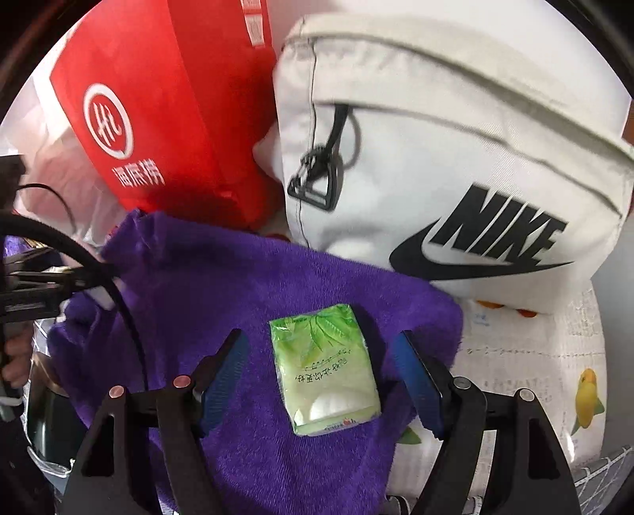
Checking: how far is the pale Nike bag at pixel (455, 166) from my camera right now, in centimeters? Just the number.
10.5

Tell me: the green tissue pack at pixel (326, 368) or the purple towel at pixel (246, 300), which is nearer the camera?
green tissue pack

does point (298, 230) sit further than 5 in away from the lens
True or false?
true

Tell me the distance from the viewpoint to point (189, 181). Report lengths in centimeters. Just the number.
16.5

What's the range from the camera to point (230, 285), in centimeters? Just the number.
19.0

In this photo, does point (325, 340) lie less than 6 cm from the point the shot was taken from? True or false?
false

